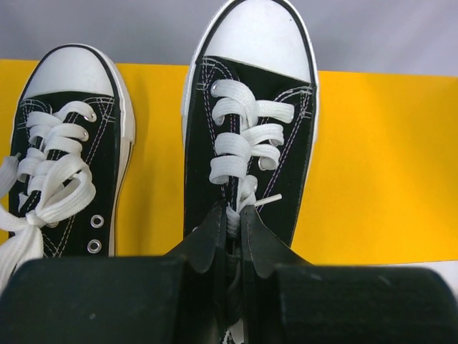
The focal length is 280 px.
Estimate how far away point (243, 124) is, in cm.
14.1
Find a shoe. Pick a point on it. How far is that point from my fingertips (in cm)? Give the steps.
Where the fingertips would meet: at (234, 208), depth ≈ 14.9 cm
Shoe: at (250, 104), depth ≈ 14.2 cm
Ahead = object depth − fingertip depth = 14.2 − 14.9 = -0.7 cm
Right of the fingertips ≈ 0.8 cm
Down from the fingertips ≈ -5.4 cm
Straight-line distance = √(ahead² + right² + down²) = √((-0.7)² + 0.8² + (-5.4)²) = 5.5 cm
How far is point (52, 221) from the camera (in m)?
0.141
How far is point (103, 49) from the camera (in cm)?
37.7
